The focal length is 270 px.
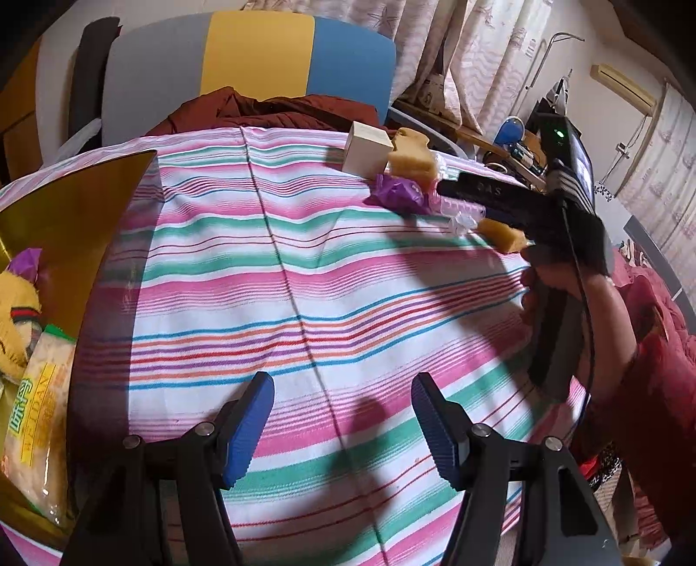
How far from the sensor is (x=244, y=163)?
0.864 ft

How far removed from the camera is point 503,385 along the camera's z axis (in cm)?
15.8

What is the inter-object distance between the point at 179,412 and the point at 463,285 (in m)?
0.22

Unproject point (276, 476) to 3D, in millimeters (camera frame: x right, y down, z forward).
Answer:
(-29, 76, 98)

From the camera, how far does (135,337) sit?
4.72 inches

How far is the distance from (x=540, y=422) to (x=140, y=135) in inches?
44.48

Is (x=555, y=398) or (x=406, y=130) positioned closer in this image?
(x=555, y=398)

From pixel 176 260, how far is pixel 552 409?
0.31 metres

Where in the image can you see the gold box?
[65, 209]

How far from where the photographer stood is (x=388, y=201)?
0.852 ft

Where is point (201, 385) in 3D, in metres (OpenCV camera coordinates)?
(-0.070, 0.040, 0.116)

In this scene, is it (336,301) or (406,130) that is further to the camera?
(406,130)

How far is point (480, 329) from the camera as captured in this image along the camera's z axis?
18.5cm

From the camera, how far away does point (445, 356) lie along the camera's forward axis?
16.2 centimetres

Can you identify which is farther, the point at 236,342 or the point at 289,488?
the point at 236,342

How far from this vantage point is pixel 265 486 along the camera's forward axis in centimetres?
9.4

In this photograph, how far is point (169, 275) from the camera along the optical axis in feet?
0.49

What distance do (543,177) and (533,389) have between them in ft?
6.54
